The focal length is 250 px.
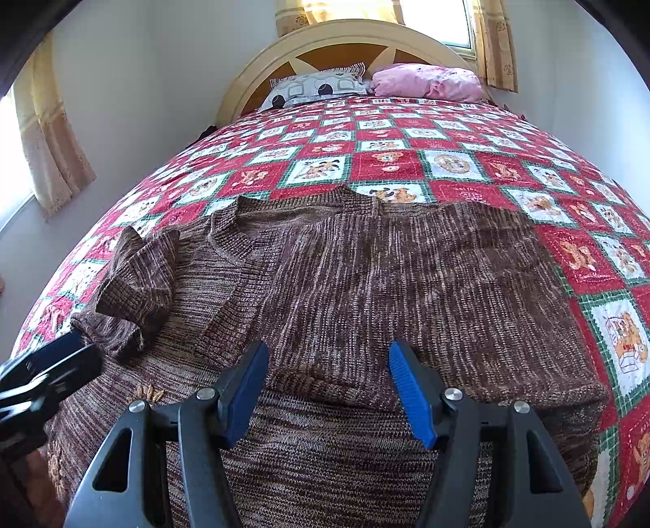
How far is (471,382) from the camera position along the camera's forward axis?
0.303 ft

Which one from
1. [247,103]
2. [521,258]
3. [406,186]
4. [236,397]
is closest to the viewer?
[236,397]

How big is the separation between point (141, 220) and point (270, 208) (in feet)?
0.937

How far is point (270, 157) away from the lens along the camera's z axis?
38.5 cm

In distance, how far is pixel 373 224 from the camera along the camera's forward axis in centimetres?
19.3

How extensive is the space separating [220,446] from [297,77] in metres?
1.559

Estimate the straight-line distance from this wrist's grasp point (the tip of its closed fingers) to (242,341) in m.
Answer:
0.054

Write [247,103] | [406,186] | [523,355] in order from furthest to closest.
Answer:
[247,103]
[406,186]
[523,355]

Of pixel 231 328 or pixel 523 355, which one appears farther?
pixel 231 328

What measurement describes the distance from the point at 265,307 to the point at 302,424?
0.079 meters

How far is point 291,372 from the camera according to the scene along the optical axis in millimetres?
121

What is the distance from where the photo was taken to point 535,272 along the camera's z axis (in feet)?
0.405

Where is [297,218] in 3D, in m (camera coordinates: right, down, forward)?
(-0.028, -0.058, 0.233)

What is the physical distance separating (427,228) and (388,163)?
0.173 metres

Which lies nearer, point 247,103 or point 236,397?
point 236,397

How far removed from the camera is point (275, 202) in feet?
0.877

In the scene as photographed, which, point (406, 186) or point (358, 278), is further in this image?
point (406, 186)

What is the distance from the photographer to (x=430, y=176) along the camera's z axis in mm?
267

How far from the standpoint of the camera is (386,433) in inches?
3.53

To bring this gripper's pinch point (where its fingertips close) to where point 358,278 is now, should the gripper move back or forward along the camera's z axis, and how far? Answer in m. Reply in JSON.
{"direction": "forward", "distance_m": 0.027}

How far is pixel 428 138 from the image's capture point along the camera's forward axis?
1.254 ft

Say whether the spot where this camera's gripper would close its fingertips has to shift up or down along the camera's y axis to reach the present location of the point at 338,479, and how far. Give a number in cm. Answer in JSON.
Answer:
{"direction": "down", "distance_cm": 4.7}

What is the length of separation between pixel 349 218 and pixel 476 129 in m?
0.516

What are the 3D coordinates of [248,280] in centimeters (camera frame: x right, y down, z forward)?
(-5.8, 0.1, 17.8)

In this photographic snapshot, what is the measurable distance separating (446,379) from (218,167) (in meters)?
0.488

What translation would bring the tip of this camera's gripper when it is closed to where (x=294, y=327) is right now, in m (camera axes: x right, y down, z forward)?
(-0.020, -0.008, 0.013)

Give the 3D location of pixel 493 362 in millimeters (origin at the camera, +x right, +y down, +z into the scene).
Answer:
(80, 40, 95)
